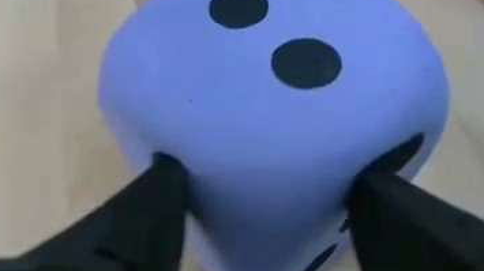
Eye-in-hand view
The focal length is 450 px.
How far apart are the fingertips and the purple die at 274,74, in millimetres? 26 mm
